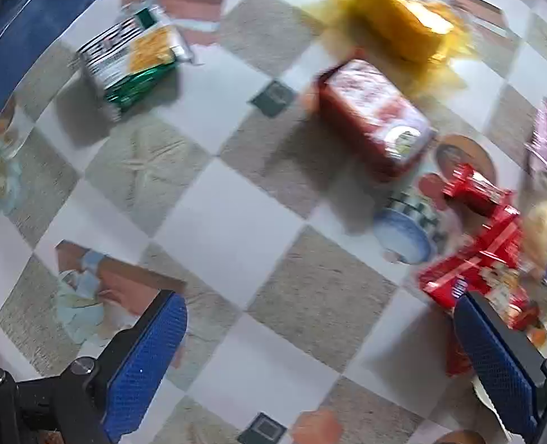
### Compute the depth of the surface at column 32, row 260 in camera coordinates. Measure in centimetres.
18.8

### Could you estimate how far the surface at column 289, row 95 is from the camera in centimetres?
20.3

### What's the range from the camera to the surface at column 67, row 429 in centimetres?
5.3

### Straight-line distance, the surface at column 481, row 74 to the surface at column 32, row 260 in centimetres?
34.3

